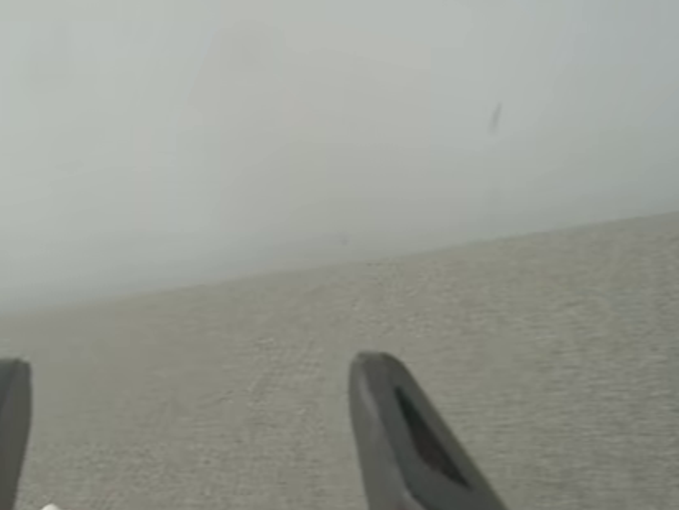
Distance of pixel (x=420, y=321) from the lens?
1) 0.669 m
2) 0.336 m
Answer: 2) 0.336 m
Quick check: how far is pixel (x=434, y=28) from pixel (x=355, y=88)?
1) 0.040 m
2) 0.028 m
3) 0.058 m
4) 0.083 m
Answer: 3) 0.058 m
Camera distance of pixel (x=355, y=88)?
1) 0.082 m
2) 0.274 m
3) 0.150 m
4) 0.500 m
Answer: 4) 0.500 m
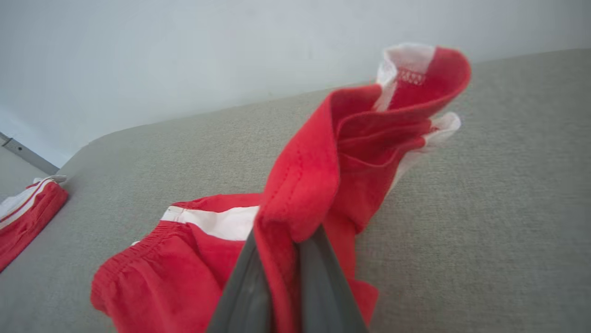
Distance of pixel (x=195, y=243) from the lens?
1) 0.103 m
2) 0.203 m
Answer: 2) 0.203 m
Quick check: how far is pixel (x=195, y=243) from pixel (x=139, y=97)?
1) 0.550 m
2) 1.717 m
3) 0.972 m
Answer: 1) 0.550 m
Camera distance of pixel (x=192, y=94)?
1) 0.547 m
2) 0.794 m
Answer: 1) 0.547 m
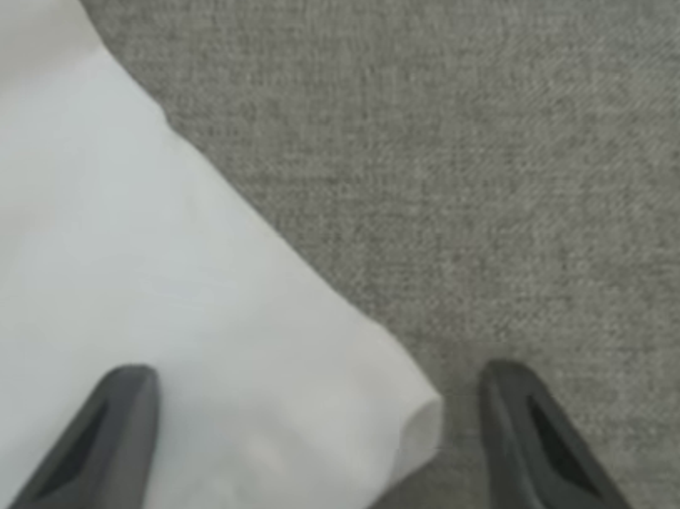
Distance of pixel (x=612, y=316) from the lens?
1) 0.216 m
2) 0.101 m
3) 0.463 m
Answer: 2) 0.101 m
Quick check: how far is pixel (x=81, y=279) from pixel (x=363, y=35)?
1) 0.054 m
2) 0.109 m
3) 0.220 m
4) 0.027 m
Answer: 1) 0.054 m
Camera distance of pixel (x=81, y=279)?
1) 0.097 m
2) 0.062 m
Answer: 1) 0.097 m
